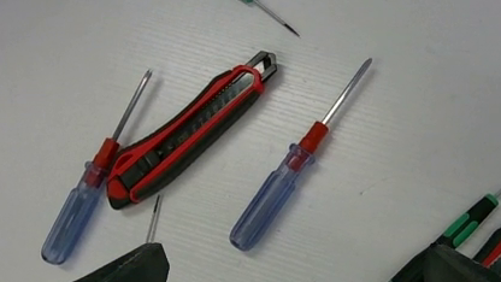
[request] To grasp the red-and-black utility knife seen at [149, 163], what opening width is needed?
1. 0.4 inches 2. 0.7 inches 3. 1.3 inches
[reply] 3
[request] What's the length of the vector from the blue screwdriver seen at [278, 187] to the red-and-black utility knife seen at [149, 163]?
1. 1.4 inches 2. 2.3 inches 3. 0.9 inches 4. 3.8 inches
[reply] 4
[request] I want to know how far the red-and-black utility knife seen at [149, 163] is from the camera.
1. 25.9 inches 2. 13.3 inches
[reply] 2
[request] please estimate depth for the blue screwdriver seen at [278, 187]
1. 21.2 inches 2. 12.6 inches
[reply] 2
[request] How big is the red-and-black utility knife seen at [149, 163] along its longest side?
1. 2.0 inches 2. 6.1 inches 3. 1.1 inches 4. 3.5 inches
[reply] 2
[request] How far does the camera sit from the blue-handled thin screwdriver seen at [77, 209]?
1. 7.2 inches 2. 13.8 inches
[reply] 2
